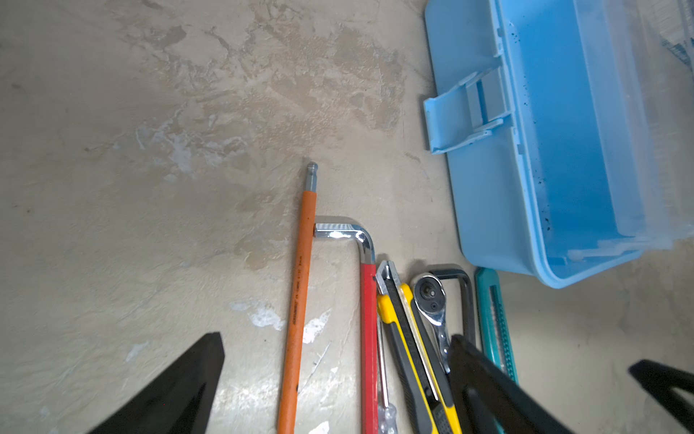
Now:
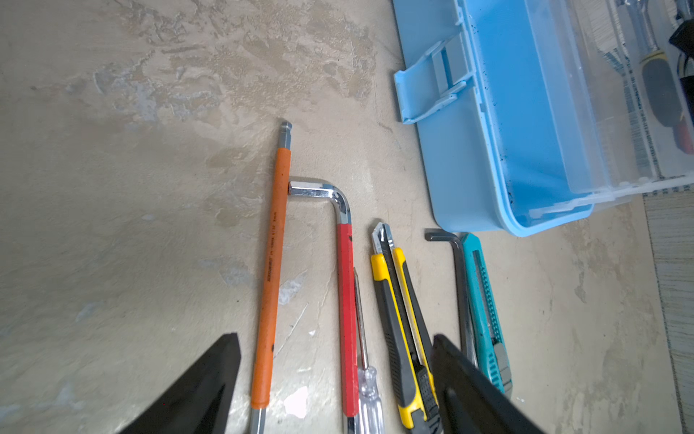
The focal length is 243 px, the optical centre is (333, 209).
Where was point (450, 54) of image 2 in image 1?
[487, 88]
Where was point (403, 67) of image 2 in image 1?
[434, 92]
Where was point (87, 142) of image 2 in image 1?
[132, 196]
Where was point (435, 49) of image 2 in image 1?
[470, 80]
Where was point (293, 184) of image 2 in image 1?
[318, 227]
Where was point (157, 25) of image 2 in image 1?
[191, 75]
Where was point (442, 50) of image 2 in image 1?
[478, 82]
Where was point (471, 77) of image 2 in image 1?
[509, 115]
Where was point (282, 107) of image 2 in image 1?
[309, 145]
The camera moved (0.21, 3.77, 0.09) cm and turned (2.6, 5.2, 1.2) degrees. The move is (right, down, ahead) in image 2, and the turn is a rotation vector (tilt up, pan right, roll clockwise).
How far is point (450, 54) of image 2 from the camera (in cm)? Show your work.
Same point in image 1: (487, 88)
Lens distortion: small, but non-square pixels can throw off triangulation
Estimated depth ≈ 19.8 cm
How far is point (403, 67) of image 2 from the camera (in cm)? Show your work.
Same point in image 1: (434, 92)
Lens distortion: small, but non-square pixels can throw off triangulation
Estimated depth ≈ 25.6 cm
